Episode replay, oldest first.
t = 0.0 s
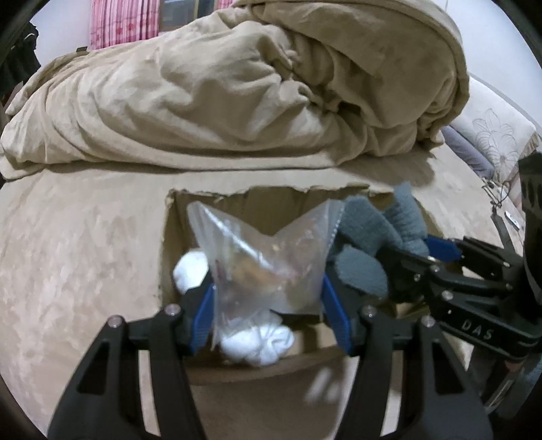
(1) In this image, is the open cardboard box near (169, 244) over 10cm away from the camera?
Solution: yes
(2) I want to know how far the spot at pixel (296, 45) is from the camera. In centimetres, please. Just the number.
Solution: 23.5
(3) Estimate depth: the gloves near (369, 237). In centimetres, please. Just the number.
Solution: 13.1
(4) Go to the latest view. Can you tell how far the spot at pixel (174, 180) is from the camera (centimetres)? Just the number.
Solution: 25.4
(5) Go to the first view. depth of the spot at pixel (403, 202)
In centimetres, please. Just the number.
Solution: 13.1
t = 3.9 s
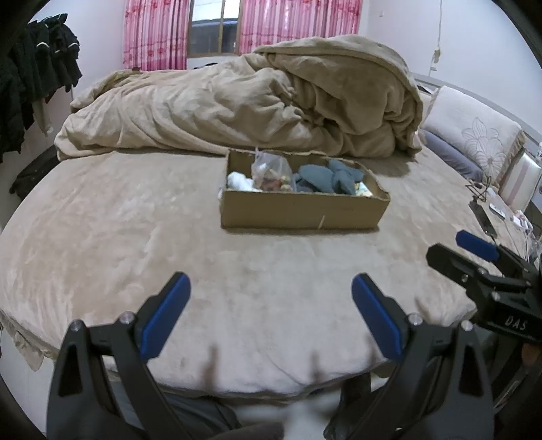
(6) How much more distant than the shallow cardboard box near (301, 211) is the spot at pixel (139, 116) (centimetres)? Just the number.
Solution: 14.1
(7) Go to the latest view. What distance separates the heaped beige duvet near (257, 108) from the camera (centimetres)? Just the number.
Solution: 41.5
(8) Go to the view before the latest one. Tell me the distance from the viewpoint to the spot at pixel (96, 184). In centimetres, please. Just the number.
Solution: 22.9
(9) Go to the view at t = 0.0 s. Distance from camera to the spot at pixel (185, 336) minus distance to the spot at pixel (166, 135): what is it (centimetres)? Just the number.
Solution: -17.7
